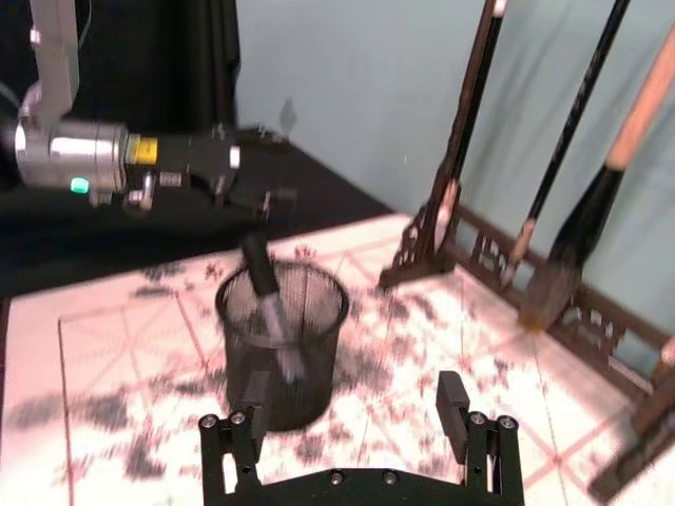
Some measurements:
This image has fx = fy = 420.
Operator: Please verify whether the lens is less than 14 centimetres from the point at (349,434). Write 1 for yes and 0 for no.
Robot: 0
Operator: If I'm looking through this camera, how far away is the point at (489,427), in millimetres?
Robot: 141 millimetres
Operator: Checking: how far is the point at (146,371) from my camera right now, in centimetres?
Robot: 33.3 centimetres
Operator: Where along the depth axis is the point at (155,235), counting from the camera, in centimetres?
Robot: 49.6 centimetres
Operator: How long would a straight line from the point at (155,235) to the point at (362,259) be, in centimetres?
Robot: 24.9 centimetres
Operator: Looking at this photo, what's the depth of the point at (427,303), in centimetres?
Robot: 44.1 centimetres
